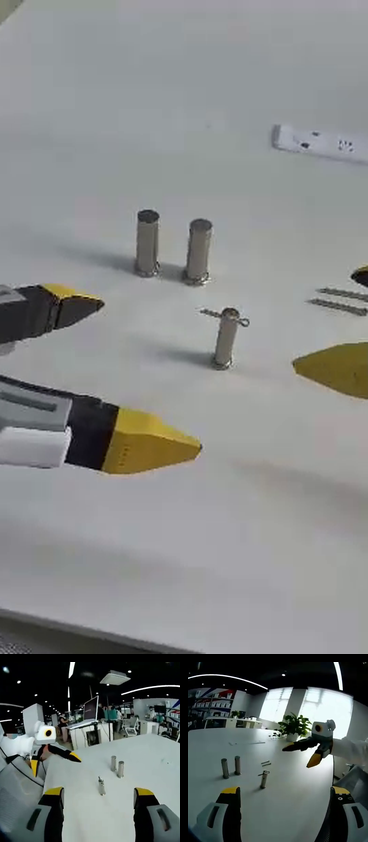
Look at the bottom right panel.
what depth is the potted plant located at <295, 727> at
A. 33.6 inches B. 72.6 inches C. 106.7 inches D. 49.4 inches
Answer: A
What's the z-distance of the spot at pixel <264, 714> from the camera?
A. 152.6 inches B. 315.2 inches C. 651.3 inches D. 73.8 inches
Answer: A
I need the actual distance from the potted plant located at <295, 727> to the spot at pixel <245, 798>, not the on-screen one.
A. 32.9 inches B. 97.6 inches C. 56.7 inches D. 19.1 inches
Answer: A
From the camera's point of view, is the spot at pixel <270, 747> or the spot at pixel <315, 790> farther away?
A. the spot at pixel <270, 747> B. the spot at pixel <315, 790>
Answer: A
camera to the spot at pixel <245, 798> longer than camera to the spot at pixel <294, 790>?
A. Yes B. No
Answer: B
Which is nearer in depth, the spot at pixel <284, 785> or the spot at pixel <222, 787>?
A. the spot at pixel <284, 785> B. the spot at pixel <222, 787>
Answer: B
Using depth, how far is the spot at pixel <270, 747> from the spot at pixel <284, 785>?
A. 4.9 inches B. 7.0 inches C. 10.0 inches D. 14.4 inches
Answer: D
